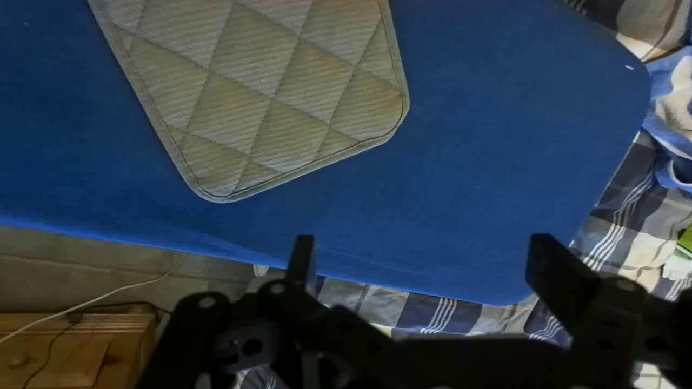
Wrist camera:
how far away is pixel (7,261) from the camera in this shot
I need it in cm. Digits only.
124.0
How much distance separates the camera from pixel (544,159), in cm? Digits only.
43.8
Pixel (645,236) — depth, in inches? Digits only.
27.7
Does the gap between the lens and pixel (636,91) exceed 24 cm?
yes
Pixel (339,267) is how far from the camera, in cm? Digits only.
42.7
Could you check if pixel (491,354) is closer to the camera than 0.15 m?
yes
